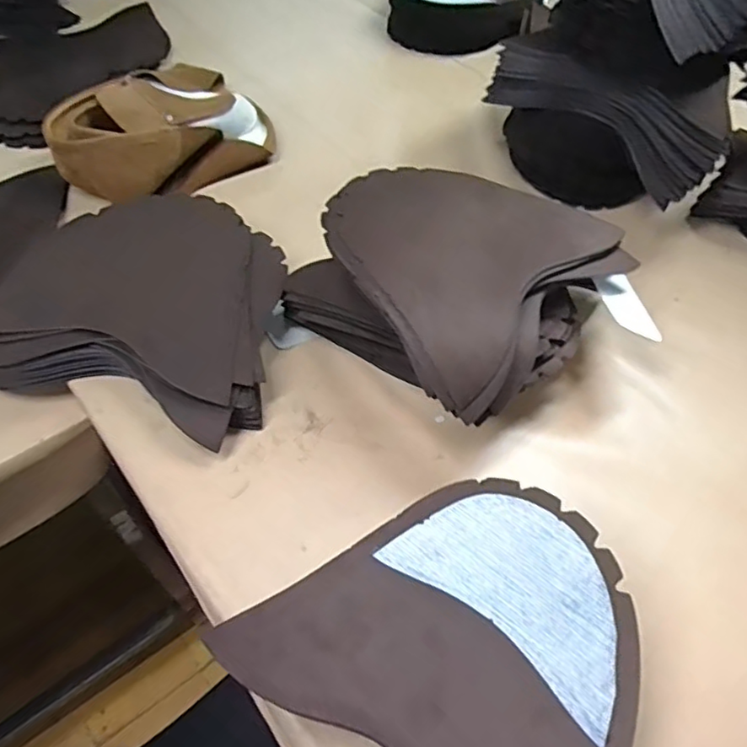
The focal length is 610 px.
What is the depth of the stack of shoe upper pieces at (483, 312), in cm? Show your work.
Edge pixels: (325, 206), (571, 355)
Real span ~ 27.1 cm
Span in the image = sqrt((571 - 325)**2 + (355 - 206)**2) = 288 px
Distance from the camera = focal length * real span / span in the image = 610 * 27.1 / 288 = 57.4 cm
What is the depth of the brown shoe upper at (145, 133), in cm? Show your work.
Edge pixels: (58, 172), (250, 99)
Real span ~ 25.0 cm
Span in the image = sqrt((250 - 58)**2 + (172 - 99)**2) = 205 px
Distance from the camera = focal length * real span / span in the image = 610 * 25.0 / 205 = 74.4 cm
